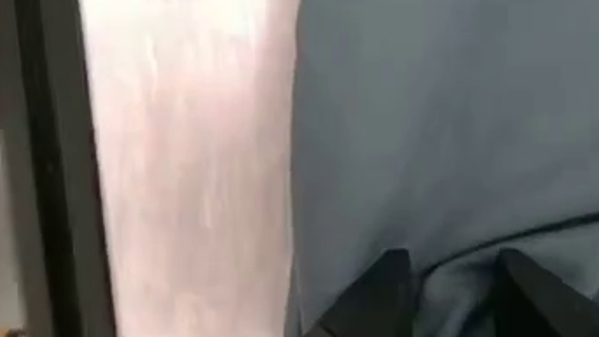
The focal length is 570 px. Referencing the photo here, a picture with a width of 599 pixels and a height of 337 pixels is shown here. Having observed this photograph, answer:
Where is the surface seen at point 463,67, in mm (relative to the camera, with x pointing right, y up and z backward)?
(34, 21, -114)

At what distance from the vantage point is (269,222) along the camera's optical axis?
133 millimetres

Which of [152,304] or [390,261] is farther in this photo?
[152,304]

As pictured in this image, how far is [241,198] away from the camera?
13.3cm

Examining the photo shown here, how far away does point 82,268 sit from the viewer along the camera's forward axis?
0.452ft

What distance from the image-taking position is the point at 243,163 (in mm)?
133

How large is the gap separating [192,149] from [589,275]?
0.090 meters

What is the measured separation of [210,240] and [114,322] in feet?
0.097

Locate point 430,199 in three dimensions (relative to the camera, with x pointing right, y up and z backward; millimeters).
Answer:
(27, -6, -114)

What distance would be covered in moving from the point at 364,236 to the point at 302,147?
2.2cm

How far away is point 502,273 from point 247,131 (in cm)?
6.7

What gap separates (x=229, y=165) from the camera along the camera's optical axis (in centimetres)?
13.3

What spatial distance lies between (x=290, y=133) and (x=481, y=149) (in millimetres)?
43

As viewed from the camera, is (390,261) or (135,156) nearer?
(390,261)

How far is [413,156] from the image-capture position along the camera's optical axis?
0.115m

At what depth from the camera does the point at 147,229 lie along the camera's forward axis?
0.447 feet

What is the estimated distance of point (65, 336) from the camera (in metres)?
0.138

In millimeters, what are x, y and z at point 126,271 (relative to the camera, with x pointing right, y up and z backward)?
(-39, -24, -137)

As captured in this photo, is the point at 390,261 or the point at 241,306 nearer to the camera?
the point at 390,261

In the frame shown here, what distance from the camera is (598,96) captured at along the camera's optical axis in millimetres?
109
